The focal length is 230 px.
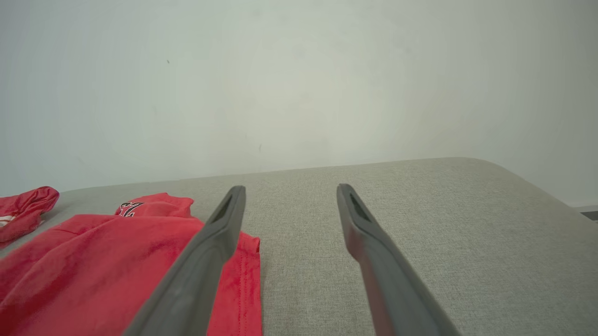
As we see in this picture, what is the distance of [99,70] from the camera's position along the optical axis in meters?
0.580

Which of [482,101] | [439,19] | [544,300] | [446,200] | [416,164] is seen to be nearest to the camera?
[544,300]

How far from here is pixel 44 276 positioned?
167 mm

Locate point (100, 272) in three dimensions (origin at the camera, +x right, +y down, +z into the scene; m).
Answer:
(-0.161, 0.087, 0.182)

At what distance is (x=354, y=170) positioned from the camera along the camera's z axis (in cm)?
43.6

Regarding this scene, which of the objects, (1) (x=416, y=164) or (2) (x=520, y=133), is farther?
(2) (x=520, y=133)

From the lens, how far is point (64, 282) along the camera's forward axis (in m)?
0.175

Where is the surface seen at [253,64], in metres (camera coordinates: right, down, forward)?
(-0.106, -0.249, 0.556)

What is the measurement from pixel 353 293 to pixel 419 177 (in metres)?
0.254

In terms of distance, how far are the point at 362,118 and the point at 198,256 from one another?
1.906 ft

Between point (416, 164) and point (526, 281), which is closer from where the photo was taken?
point (526, 281)

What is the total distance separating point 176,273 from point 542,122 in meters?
0.861

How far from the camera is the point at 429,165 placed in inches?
16.83

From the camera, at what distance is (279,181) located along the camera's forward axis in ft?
1.382

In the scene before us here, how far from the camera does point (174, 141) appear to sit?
649mm

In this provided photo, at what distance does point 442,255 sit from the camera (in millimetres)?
236

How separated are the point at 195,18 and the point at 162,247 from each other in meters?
0.541

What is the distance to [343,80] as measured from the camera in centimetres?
56.0

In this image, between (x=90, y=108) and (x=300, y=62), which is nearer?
(x=300, y=62)

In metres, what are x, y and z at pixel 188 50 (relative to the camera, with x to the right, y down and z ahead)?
(-0.264, -0.282, 0.550)

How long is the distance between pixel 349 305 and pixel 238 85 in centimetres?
53.5

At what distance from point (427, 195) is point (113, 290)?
37.7 cm

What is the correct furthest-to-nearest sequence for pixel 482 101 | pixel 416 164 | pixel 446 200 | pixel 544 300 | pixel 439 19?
1. pixel 482 101
2. pixel 439 19
3. pixel 416 164
4. pixel 446 200
5. pixel 544 300
